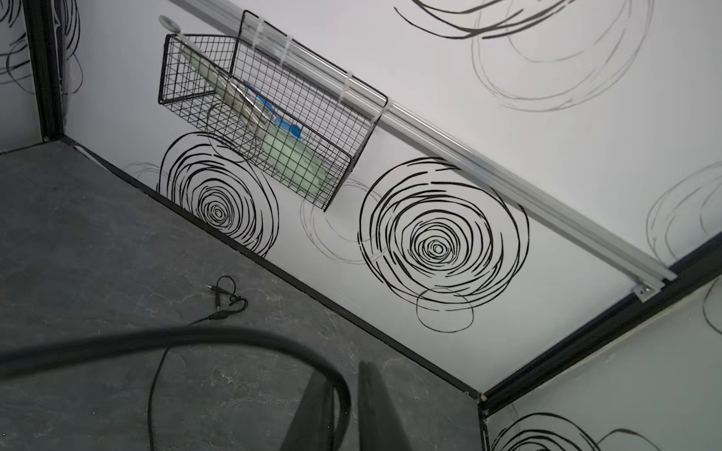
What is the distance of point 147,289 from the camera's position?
1.636 ft

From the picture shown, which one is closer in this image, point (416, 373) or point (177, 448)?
point (177, 448)

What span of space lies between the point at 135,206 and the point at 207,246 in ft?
0.572

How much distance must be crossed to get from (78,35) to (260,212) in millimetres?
511

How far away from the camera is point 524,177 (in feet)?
1.589

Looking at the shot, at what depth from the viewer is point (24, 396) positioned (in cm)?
34.4

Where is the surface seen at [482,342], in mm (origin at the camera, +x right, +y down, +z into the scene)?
(262, 238, 667)

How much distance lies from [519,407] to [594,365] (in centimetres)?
18.1

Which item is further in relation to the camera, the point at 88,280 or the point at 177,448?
the point at 88,280

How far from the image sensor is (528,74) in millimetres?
419

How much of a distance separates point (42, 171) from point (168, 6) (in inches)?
16.06

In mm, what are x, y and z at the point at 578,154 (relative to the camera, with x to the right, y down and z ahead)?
(325, -101, 453)

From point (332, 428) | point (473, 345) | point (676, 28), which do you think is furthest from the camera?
point (473, 345)

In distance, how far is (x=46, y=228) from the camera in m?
0.482

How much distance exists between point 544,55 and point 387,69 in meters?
0.216

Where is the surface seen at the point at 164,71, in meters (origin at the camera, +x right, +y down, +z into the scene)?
(-0.246, -0.179, 0.340)

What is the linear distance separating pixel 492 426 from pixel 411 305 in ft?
1.048

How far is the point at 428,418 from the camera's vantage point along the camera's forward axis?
1.967ft

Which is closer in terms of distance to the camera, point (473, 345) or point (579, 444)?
point (579, 444)

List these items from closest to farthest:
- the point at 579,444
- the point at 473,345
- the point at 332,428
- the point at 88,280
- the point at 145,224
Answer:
the point at 332,428 → the point at 88,280 → the point at 579,444 → the point at 145,224 → the point at 473,345

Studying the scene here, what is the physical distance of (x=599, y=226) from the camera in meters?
0.494

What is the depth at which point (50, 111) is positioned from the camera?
61.6cm

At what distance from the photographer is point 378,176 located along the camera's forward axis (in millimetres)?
552
